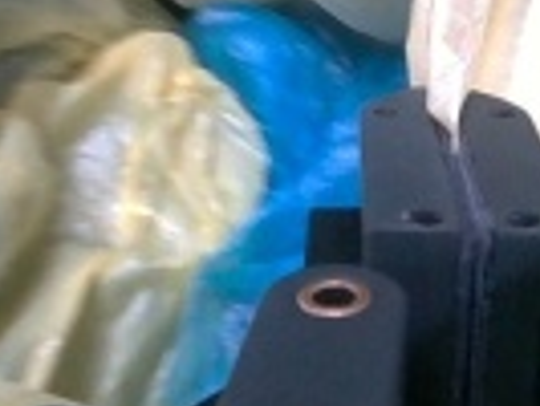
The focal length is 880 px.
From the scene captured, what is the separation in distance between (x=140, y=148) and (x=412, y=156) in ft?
0.605

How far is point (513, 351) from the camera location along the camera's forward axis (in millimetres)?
87

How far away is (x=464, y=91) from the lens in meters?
0.128

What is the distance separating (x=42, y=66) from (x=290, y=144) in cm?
8.1

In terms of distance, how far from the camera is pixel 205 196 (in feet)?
0.902

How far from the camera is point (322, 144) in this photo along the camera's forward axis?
0.281 m

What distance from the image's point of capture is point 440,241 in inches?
3.38

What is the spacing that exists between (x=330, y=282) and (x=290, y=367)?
0.013 m

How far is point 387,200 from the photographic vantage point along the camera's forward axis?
0.092 meters

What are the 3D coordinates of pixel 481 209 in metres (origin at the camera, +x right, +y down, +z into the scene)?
(0.022, 0.001, 0.091)

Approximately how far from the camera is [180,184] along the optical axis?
27.6cm

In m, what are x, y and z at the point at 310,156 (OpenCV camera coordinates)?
(0.014, -0.015, 0.279)

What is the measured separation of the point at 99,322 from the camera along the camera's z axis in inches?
10.11

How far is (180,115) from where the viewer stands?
0.934 feet

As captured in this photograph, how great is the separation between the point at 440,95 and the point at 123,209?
163 millimetres

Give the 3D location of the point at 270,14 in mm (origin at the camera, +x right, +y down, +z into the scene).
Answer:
(1, -64, 301)
